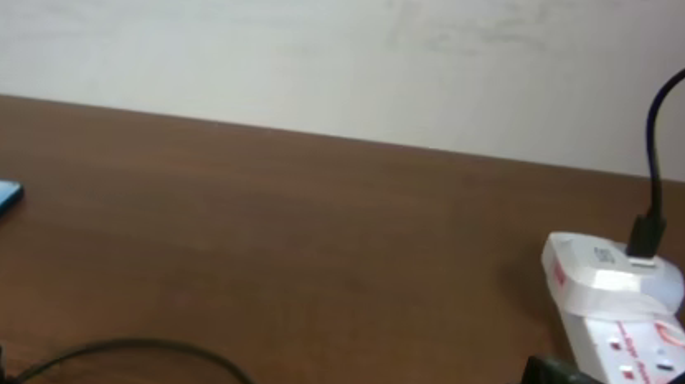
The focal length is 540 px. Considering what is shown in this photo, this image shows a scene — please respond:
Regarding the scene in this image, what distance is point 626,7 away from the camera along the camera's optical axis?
545 mm

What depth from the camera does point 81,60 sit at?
613 millimetres

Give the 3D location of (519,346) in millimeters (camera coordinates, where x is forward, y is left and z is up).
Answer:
(366, -112, -100)

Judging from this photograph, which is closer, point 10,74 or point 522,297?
point 522,297

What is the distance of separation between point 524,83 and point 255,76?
29.0 cm

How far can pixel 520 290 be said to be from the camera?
420 mm

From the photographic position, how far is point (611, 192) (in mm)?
588

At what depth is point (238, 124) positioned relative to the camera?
0.636 meters

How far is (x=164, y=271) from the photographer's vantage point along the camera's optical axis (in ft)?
1.258

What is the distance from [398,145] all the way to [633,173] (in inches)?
9.95

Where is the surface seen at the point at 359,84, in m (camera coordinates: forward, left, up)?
(0.603, -0.017, 0.120)

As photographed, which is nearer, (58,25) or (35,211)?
(35,211)

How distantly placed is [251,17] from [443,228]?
0.304 meters

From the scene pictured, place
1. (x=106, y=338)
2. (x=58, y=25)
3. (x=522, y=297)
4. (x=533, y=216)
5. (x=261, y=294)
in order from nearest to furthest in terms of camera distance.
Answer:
(x=106, y=338) → (x=261, y=294) → (x=522, y=297) → (x=533, y=216) → (x=58, y=25)

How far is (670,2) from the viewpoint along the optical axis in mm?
539

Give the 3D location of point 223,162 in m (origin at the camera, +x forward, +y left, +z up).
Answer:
(0.545, 0.124, 0.031)

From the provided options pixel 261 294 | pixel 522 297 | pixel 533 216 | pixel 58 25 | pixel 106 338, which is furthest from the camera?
pixel 58 25

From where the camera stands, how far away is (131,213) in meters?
0.443

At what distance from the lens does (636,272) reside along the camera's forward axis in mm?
353

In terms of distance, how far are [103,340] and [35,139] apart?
327 millimetres

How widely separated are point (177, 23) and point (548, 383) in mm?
583

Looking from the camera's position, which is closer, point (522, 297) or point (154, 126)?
point (522, 297)

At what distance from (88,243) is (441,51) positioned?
398 mm
